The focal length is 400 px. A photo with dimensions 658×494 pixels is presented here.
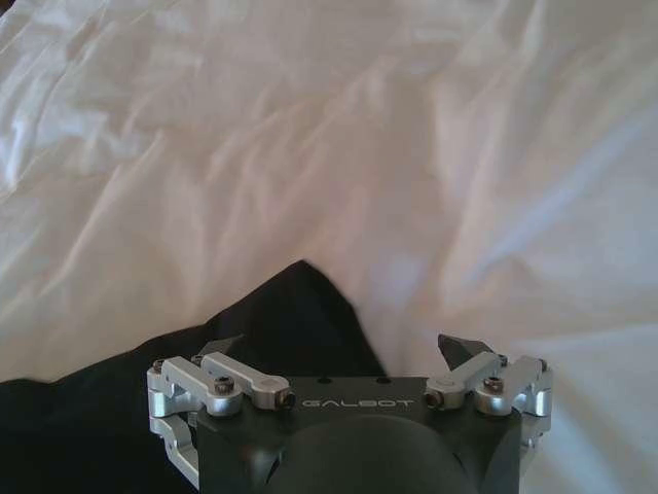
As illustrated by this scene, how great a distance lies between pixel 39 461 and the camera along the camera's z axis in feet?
0.75

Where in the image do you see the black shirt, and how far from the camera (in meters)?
(293,310), 0.234 meters

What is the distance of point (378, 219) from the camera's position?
0.899 feet

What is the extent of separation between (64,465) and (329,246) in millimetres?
200

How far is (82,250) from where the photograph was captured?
0.32m

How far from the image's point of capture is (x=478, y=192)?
0.26m

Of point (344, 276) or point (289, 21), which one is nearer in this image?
point (344, 276)

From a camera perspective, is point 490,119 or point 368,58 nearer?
point 490,119

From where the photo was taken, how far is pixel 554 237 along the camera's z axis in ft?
0.75

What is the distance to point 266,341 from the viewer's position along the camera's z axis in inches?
9.06

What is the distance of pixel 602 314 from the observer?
0.20m

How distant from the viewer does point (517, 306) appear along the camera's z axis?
0.22 meters

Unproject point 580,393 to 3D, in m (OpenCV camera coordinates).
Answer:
(0.122, 0.068, 0.189)

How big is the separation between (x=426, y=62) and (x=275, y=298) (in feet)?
0.83

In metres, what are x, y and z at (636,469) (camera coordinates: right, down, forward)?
(0.134, 0.094, 0.171)

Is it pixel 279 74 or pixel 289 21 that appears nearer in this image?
pixel 279 74

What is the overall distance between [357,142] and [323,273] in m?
0.12

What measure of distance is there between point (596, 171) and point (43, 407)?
0.36 metres
